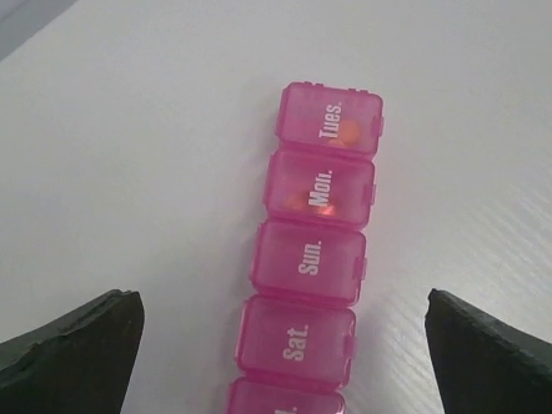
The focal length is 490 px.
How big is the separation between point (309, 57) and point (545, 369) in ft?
0.563

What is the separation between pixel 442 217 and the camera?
0.644 feet

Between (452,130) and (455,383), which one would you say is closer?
(455,383)

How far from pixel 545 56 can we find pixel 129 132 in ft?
0.609

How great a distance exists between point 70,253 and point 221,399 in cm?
8.4

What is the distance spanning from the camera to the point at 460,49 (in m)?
0.222

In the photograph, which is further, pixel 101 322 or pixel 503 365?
pixel 101 322

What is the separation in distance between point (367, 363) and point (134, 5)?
0.191 metres

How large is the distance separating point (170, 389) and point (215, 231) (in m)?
0.063

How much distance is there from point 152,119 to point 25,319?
97mm

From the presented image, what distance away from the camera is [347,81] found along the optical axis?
0.218m

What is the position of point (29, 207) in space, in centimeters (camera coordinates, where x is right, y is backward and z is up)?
(-10.3, -20.4, 0.0)

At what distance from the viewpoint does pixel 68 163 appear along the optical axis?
0.688ft

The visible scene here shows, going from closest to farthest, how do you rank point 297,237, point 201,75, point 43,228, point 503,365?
point 503,365 → point 297,237 → point 43,228 → point 201,75

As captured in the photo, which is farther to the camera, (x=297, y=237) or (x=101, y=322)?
(x=297, y=237)

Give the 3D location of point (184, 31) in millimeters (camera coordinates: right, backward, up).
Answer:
(-42, -229, 80)

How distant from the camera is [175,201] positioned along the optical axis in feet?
0.664

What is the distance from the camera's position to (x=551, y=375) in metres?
0.080

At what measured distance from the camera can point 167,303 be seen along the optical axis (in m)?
0.189

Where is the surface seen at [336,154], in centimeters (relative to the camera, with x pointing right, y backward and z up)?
(2.2, -18.3, 1.9)

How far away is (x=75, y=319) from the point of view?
11.2 centimetres

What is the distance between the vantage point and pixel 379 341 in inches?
7.14

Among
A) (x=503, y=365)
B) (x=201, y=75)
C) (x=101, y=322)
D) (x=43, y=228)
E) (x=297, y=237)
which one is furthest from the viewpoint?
(x=201, y=75)
